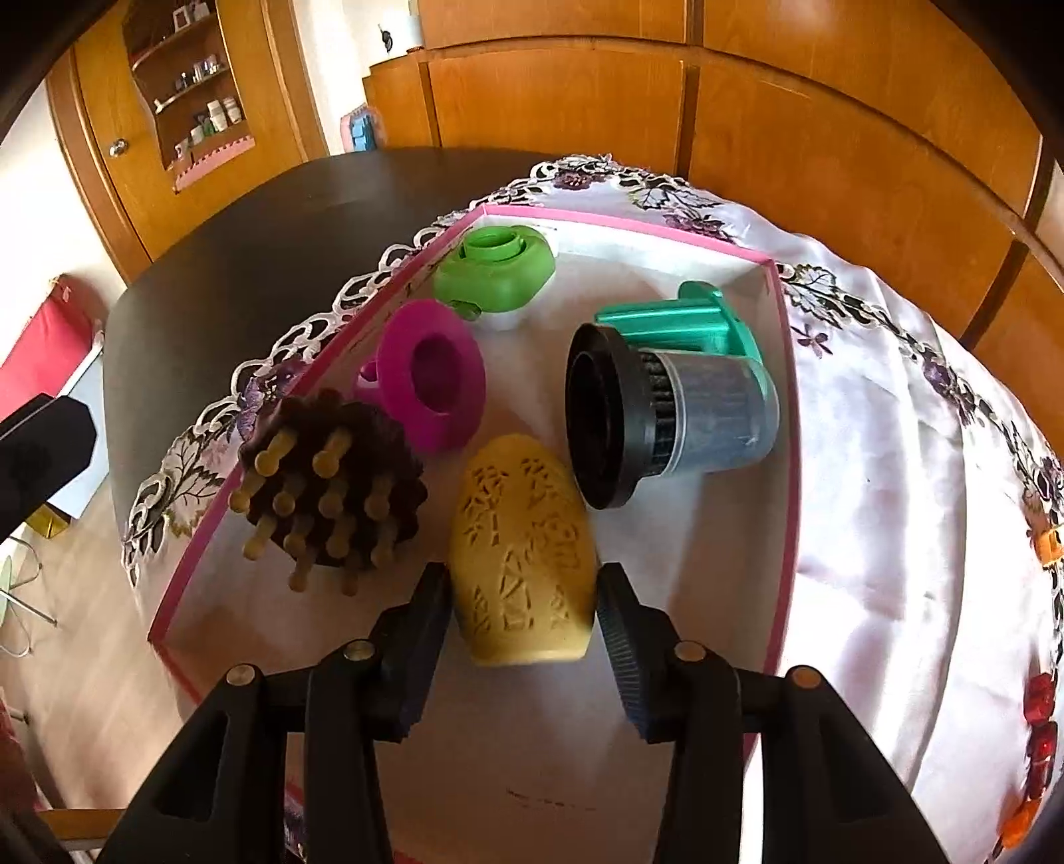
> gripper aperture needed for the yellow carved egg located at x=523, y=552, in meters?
It measures about 0.041m.
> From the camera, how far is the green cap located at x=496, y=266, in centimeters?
Roughly 16.7cm from the viewpoint.
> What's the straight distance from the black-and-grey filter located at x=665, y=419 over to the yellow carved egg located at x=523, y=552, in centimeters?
Around 5.5cm.
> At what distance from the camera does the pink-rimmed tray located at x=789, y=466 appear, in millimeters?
Depth: 117mm.
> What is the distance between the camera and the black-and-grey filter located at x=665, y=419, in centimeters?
It's roughly 11.2cm from the lens.
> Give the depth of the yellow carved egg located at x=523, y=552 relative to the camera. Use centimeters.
Estimated at 10.5cm.
